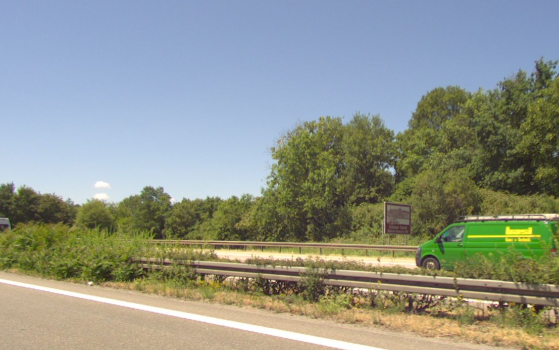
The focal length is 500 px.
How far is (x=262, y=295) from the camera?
11.0m

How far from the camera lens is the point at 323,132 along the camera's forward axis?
5585cm

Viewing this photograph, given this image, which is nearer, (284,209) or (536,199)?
(536,199)

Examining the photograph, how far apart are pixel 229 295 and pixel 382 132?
4333 centimetres

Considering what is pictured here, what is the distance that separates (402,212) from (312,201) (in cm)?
1436

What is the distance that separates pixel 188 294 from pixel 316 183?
3286cm

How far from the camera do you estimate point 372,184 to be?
163 ft

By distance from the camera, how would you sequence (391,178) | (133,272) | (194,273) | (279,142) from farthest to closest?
(279,142)
(391,178)
(133,272)
(194,273)

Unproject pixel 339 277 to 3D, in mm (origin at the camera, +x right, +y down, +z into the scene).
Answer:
(1162, 1915, 9473)

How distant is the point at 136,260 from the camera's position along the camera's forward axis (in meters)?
14.9

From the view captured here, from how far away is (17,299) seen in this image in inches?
461

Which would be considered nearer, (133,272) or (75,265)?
(133,272)

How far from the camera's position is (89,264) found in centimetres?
1516

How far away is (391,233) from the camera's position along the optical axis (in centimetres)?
3186

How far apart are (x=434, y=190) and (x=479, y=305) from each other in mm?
26882

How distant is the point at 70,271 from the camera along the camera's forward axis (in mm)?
16329

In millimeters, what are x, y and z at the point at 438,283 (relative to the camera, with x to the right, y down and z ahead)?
(2599, 1717, 7917)

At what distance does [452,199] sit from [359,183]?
16.3 m

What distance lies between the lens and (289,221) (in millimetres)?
43460

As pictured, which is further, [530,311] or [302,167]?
[302,167]

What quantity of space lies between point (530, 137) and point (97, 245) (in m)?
27.6

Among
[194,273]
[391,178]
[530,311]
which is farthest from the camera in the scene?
[391,178]

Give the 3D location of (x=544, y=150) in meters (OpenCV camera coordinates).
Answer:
(19.67, -1.82, 36.14)
